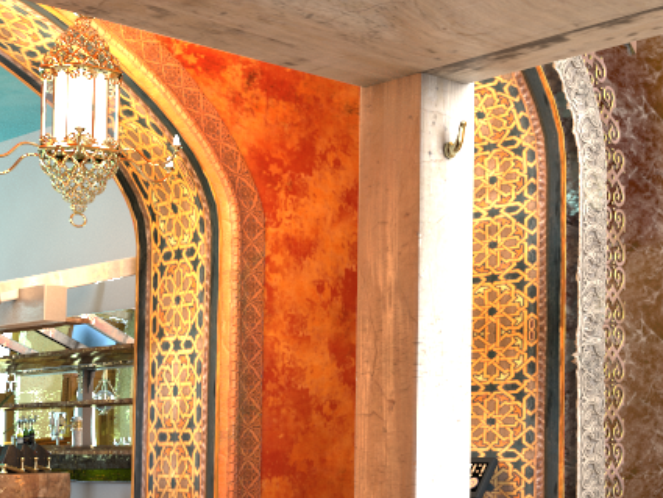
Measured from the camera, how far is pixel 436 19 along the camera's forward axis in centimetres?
332

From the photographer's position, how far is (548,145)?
7548 millimetres

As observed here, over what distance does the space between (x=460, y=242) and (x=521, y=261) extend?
12.9 feet

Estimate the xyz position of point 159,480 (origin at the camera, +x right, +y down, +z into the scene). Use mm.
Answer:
(-1259, 1752, 10180)

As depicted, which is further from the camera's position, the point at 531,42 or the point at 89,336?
the point at 89,336

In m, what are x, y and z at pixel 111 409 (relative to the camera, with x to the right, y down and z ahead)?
(-1.86, 1.41, 11.79)

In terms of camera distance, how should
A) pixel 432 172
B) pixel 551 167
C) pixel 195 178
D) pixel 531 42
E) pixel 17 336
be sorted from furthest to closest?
pixel 17 336 > pixel 195 178 > pixel 551 167 > pixel 432 172 > pixel 531 42

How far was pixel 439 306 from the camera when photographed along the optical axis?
369cm

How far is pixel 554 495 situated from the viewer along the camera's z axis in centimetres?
724

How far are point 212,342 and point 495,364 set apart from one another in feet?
9.19

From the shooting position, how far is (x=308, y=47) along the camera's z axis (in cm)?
354

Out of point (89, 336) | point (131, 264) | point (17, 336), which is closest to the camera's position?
point (131, 264)

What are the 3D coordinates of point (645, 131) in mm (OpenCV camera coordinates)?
(1881, -712, 7985)

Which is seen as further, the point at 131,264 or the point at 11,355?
the point at 11,355

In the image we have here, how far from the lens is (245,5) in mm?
3223

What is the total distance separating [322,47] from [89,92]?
4666 mm

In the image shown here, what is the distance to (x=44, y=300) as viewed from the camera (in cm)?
985

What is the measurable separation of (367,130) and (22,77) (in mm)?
6799

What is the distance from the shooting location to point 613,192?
7730 mm

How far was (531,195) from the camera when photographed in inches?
300

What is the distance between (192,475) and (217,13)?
6980 mm

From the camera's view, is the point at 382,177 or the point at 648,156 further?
the point at 648,156

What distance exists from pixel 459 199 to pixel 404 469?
78 cm
